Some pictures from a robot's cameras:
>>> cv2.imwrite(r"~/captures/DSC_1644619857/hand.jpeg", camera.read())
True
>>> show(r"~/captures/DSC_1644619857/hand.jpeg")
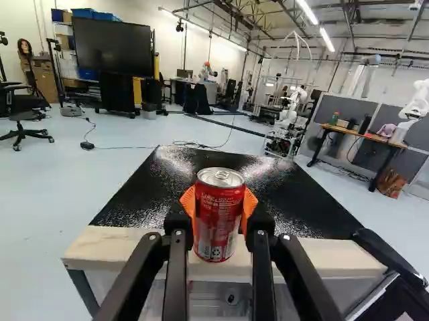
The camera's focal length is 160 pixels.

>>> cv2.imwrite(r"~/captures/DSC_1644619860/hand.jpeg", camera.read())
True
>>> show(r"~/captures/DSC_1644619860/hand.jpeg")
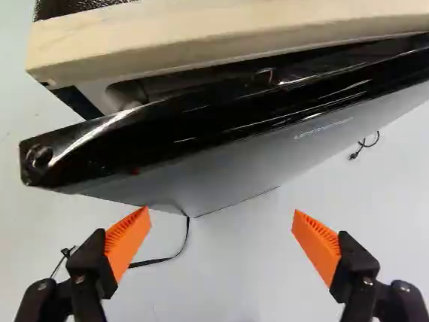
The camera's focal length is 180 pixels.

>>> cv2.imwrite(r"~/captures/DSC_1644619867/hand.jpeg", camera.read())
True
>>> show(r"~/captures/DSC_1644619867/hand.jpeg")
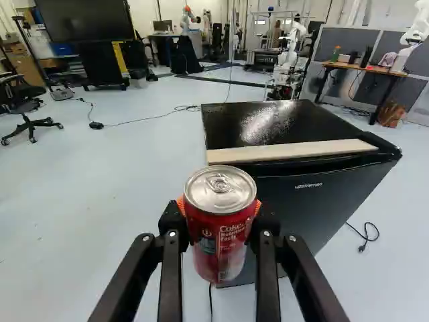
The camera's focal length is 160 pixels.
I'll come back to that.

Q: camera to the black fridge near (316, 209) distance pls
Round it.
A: 0.5 m.
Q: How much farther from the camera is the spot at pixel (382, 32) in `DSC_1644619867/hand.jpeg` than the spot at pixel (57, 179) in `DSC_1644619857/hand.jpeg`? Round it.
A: 0.8 m.
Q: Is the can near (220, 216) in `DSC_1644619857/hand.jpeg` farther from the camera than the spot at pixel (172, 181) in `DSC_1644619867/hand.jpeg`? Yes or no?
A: No.
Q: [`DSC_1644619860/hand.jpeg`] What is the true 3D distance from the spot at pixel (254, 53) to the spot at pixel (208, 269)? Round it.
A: 0.8 m.
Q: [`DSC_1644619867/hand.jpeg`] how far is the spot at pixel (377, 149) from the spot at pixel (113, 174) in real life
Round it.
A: 1.7 m.
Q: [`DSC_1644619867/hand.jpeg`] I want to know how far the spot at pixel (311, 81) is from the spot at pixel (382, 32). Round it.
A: 1.1 m.
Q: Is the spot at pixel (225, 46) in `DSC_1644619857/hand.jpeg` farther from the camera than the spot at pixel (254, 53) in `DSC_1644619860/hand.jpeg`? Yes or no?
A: Yes.
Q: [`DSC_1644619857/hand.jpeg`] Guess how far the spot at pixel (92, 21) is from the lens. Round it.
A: 2.8 m.
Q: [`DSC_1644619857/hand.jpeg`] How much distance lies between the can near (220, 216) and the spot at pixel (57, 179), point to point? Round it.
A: 2.0 m.
